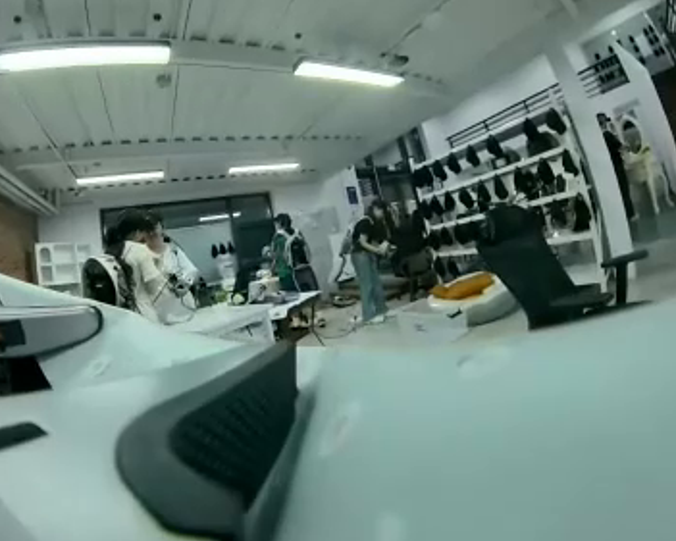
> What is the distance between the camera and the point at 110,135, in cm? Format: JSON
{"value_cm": 266.5}
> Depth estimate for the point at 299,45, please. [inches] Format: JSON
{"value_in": 81.0}
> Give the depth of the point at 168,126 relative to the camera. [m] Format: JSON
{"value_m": 2.876}
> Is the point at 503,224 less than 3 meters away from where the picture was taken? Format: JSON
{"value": true}
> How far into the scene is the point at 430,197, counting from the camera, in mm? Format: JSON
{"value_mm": 3578}
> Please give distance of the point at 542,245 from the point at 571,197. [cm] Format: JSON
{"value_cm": 151.7}
